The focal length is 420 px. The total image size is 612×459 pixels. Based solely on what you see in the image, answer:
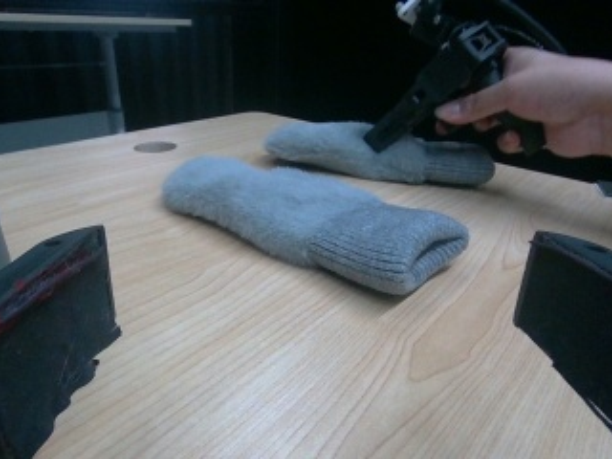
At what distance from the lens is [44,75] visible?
0.970 meters

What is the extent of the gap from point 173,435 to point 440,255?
17.3 cm

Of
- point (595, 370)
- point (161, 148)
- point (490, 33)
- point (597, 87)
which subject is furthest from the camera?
point (161, 148)

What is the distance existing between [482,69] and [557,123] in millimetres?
69

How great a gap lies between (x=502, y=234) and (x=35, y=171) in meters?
0.421

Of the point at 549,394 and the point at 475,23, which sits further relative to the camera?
the point at 475,23

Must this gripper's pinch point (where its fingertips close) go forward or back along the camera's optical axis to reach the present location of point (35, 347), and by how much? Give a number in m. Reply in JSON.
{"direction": "back", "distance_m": 0.052}

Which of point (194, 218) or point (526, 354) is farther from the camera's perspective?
point (194, 218)

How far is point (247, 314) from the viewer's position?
21.2 cm

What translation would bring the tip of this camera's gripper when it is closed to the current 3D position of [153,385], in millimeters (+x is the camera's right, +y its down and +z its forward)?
(-64, 56, 52)

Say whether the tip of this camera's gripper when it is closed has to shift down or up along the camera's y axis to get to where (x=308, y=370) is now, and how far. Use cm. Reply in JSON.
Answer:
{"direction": "down", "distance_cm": 5.3}

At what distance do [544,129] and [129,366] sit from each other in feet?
1.101

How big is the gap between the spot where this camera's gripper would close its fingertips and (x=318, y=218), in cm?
14.6

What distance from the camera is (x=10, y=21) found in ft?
2.646

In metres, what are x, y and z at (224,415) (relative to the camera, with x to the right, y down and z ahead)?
(-0.031, 0.071, 0.155)

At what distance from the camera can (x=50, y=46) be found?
0.958m

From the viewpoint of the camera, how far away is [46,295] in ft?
0.210

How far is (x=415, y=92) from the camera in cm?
35.3

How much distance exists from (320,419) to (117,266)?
15.6cm

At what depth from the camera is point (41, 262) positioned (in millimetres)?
67

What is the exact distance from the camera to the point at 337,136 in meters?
0.410

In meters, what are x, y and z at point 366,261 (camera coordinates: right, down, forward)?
(0.032, 0.017, 0.226)

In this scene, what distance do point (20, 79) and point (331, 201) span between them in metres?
1.021

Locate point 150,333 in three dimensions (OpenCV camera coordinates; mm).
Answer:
(-75, 50, 193)

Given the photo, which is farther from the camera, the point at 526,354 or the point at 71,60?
the point at 71,60

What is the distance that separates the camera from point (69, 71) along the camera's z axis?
1.001 meters

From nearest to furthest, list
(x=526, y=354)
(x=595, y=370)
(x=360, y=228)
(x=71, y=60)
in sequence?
1. (x=595, y=370)
2. (x=526, y=354)
3. (x=360, y=228)
4. (x=71, y=60)
